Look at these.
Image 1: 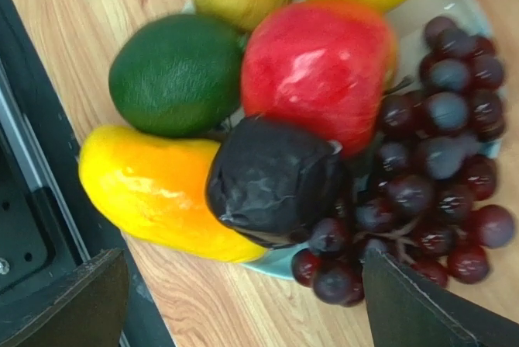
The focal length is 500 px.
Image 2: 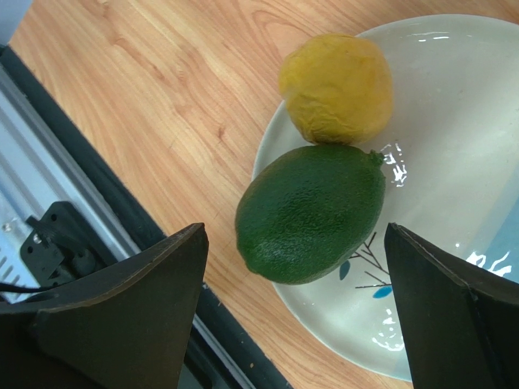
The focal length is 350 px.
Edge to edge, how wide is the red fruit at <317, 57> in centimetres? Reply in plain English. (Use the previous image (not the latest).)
Approximately 6.7 centimetres.
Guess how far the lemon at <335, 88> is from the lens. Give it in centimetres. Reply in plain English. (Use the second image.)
Roughly 16.1 centimetres from the viewpoint.
